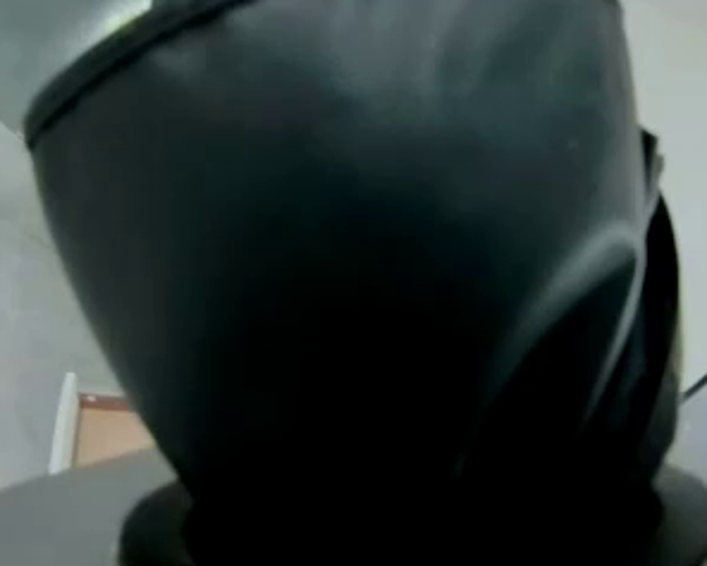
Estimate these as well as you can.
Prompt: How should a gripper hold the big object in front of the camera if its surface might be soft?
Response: Gently, by an edge

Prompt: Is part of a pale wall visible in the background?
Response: Yes, part of a pale wall is visible in the background.

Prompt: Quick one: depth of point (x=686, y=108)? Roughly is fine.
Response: around 706 mm

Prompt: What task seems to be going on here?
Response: The gripper seems to be handling or approaching a large object right in front of it, though the exact goal isn't clear.

